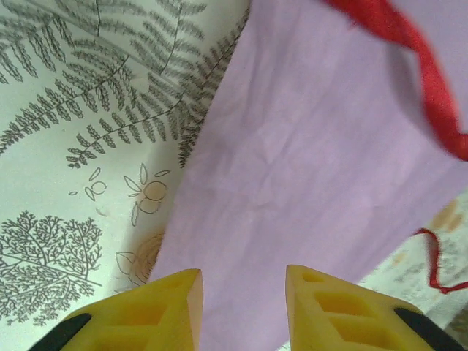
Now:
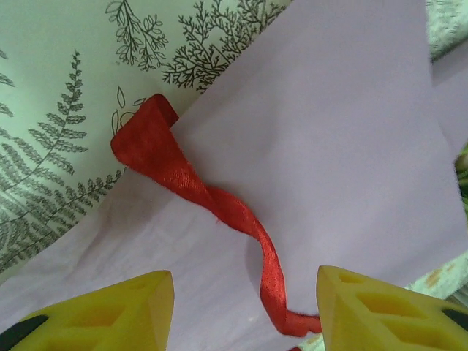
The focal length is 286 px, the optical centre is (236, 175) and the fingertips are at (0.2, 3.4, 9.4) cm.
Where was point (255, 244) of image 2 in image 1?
[398, 53]
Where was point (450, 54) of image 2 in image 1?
out of view
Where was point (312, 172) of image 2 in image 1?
out of view
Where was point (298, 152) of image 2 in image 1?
out of view
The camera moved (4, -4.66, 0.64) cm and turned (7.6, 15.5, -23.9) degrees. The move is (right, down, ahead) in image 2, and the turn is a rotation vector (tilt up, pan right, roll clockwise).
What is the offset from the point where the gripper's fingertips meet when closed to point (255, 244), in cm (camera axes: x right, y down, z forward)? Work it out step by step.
Same point in image 1: (398, 53)
Lens distortion: small
Without the rotation = (398, 53) rotated by (-7.6, -15.5, 23.9) degrees = (328, 156)
Disparity in y = 156 − 244 = -88 px
Pixels from centre = 156 − 175 = -19 px
Depth = (focal length × move down − pixels from centre × move ahead) ÷ disparity = (286 × (-4.66) − (-19) × 0.64) ÷ (-88) = (-1332.76 − (-12.16)) ÷ (-88) = -1320.6 ÷ (-88) = 15.0 cm
Right of the camera = (x − centre x) × depth ÷ focal length = (255 − 236) × 15.0 ÷ 286 = 1.0 cm
Down from the camera = (y − centre y) × depth ÷ focal length = (244 − 175) × 15.0 ÷ 286 = 3.6 cm
Offset = (right, down, depth) − fingertips = (1.0, 3.6, 15.0) − (0.2, 3.4, 9.4) = (0.8, 0.2, 5.6) cm
Between the fingers? no
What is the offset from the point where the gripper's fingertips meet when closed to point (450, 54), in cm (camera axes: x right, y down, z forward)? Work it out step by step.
Same point in image 1: out of view, so can't triangulate
Depth ≈ 16.4 cm
Right of the camera ≈ 12.5 cm
Down from the camera ≈ -7.1 cm
Offset = (right, down, depth) − fingertips = (12.5, -7.1, 16.4) − (0.2, 3.4, 9.4) = (12.3, -10.5, 7.0) cm
Between the fingers? no
